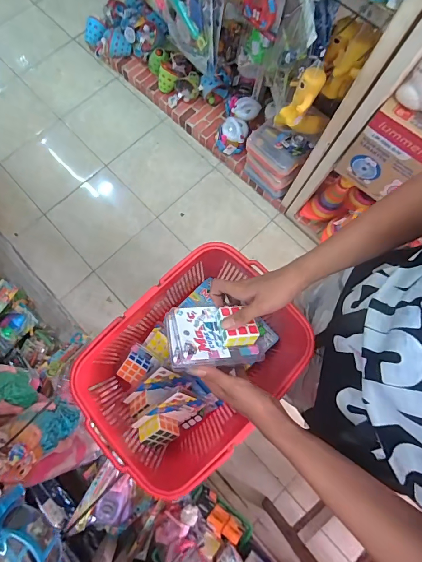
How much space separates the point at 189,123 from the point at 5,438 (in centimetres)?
145.5

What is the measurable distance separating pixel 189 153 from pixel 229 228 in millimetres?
439

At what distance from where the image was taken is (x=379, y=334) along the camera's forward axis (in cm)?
39.4

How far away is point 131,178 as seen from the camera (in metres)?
1.58

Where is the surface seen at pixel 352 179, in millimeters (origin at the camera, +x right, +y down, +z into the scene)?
(450, -338, 1076)

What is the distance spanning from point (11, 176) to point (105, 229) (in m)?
0.53

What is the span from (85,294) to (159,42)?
4.181 ft

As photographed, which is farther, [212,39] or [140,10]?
[140,10]

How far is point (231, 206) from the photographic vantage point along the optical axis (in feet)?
5.14

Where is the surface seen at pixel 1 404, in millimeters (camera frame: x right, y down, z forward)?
(-526, 302, 799)

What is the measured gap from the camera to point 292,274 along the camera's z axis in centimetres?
48.6

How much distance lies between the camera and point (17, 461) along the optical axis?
0.65 meters

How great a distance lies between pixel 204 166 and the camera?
1593 millimetres

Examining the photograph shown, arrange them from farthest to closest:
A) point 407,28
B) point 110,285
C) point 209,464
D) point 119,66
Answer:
1. point 119,66
2. point 110,285
3. point 407,28
4. point 209,464

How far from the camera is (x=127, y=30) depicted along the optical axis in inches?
59.50

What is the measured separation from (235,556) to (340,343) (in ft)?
3.20

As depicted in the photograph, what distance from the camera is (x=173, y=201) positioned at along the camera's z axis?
5.205ft

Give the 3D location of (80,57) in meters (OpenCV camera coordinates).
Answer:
(-0.727, -1.247, 1.642)

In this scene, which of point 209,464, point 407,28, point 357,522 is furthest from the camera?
point 407,28

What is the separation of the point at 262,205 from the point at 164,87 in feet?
2.48

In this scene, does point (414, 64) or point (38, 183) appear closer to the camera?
point (414, 64)

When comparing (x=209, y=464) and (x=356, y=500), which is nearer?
(x=356, y=500)

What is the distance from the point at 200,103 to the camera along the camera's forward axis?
1.53 m
